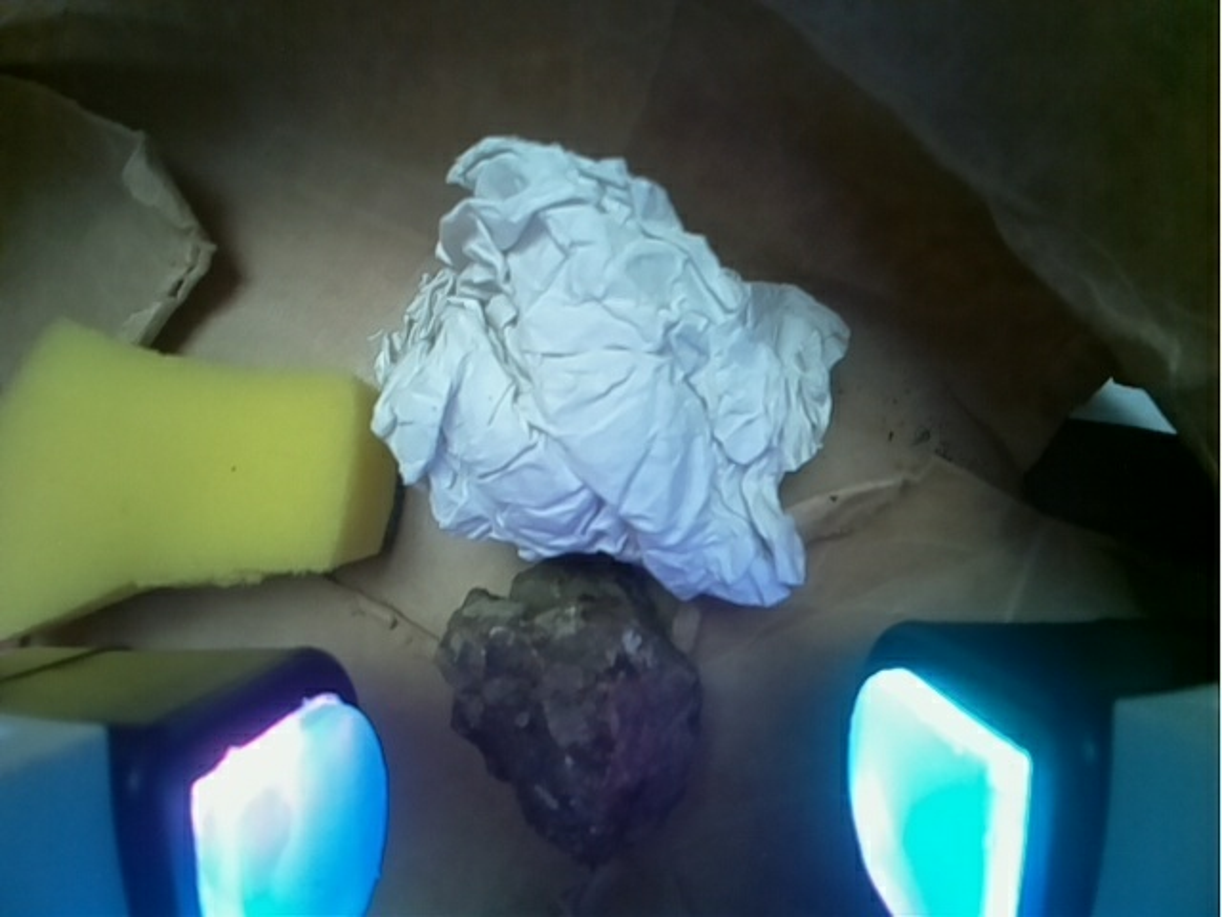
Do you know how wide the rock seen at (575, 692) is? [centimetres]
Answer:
roughly 2.8 centimetres
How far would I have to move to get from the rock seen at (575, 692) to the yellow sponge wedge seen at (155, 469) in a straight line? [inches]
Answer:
roughly 2.4 inches
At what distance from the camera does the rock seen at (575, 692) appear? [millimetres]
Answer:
roughly 71 millimetres
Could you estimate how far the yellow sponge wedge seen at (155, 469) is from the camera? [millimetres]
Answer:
roughly 78 millimetres
